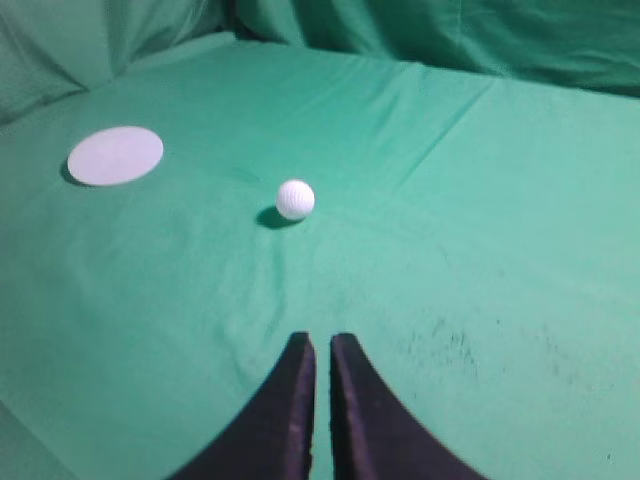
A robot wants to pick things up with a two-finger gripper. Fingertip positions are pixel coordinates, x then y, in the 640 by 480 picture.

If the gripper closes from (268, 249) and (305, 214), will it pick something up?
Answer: No

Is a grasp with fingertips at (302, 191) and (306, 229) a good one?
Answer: Yes

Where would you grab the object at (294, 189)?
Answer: [[277, 226], [316, 195]]

